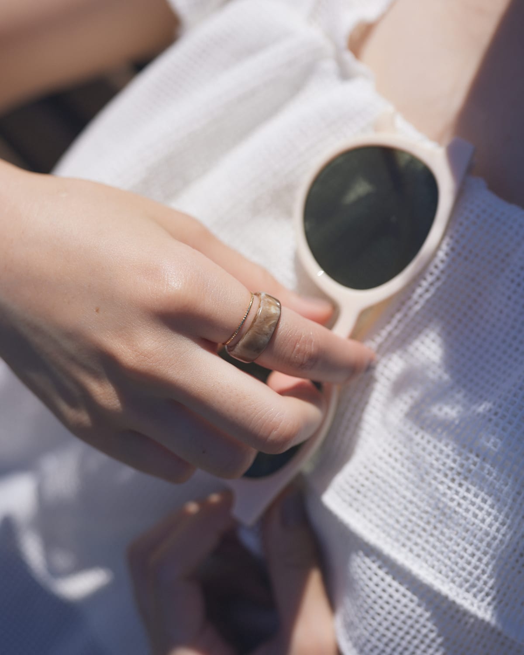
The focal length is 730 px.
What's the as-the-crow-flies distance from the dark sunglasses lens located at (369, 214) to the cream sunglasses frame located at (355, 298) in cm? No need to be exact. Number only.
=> 3
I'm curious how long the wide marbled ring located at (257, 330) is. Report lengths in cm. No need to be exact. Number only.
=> 2
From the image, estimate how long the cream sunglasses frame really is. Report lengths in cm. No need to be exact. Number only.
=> 14
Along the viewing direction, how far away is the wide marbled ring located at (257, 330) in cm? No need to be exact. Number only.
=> 21
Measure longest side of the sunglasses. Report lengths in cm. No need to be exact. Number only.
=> 13
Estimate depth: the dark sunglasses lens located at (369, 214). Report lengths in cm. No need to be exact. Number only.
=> 24
